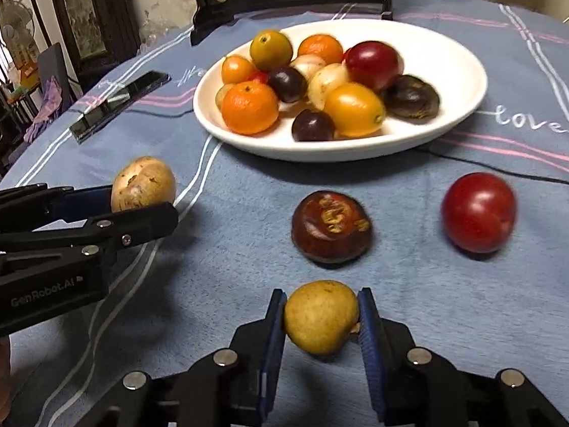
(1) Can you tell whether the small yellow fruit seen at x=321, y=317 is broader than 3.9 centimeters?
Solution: No.
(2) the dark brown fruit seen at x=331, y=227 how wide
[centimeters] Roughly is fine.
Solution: ~4 centimeters.
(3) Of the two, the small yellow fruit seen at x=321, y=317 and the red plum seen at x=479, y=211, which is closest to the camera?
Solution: The small yellow fruit.
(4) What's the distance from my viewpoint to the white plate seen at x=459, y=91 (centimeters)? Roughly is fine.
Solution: ~22 centimeters.
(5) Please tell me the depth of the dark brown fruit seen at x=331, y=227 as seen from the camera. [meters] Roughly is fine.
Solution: ~0.15 meters.
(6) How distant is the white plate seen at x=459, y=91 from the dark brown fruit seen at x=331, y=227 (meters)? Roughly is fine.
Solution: ~0.17 meters.
